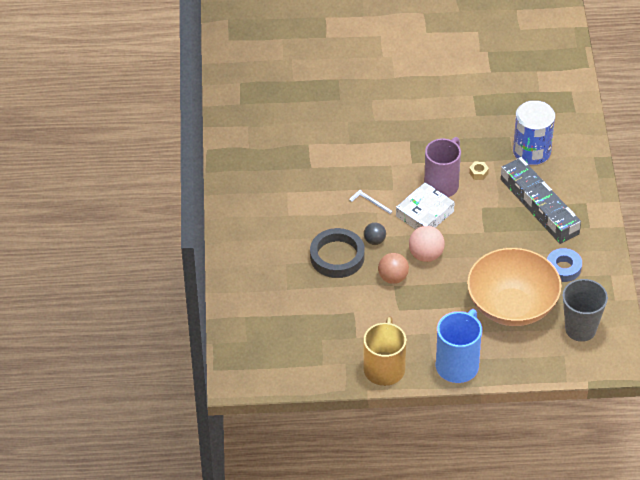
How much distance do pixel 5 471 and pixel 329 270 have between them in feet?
3.878

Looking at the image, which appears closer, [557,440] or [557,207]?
[557,207]

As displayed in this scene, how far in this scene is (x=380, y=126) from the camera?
167.07 inches

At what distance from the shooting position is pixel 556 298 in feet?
12.776

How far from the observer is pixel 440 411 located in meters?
4.895

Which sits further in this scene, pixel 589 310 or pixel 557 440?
pixel 557 440

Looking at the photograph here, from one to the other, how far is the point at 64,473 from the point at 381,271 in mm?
1175

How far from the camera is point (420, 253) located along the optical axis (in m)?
3.979

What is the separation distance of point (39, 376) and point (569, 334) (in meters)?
1.543

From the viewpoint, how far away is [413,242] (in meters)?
3.982

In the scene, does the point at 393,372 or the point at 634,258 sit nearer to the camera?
the point at 393,372

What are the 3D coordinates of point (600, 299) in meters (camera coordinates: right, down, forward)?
(0.503, 0.107, 3.869)

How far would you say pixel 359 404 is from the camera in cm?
382.8

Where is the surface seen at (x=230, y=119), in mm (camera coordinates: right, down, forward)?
(-177, -238, 4260)

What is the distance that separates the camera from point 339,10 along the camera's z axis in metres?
4.457

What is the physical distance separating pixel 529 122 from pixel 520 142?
5.6cm

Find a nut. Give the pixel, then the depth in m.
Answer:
[478, 167], 4.161 m

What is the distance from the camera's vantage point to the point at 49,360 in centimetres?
499.9
